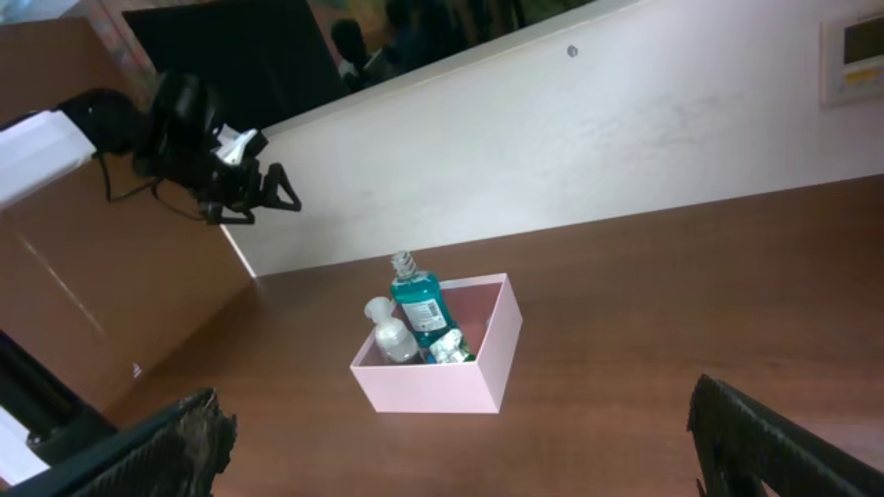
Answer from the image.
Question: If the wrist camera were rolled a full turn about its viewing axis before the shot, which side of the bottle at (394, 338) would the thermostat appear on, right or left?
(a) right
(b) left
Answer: a

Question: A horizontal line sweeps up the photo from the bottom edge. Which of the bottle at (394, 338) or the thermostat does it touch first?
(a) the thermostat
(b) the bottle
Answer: b

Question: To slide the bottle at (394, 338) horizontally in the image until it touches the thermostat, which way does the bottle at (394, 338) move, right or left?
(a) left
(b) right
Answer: b

